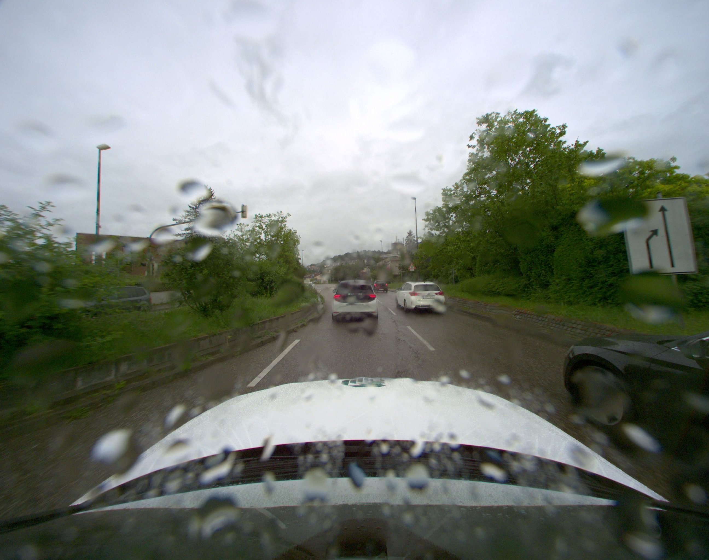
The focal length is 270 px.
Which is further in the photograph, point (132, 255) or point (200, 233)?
point (200, 233)

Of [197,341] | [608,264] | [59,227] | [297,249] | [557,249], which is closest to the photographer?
[59,227]

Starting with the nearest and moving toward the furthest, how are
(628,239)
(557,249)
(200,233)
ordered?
(628,239), (557,249), (200,233)

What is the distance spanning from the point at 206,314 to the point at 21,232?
3.78 meters

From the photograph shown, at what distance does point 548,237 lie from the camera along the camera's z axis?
1018cm

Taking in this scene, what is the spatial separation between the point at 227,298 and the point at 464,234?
850 inches

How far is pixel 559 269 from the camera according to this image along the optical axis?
9.51m

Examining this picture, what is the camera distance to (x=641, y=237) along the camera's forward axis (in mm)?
5604

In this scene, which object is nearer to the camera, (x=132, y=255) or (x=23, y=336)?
(x=23, y=336)

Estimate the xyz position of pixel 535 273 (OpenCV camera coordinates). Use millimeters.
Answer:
(7158, -191, 10755)

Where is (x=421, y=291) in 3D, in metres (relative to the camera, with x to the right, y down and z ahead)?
(2.69, 0.58, 11.45)

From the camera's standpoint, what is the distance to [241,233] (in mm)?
59309

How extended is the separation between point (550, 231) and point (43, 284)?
45.3ft

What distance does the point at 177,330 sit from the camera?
510 cm

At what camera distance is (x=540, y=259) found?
10526 millimetres

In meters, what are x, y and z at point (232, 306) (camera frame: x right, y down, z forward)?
(-3.50, 0.77, 7.34)

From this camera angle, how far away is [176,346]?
4699mm

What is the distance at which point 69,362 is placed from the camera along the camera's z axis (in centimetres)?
347

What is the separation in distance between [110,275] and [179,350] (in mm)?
1878

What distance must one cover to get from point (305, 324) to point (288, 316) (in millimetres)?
605

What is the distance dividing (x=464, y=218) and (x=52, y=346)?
23.7 meters

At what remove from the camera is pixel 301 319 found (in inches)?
383

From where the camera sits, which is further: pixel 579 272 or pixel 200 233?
pixel 200 233
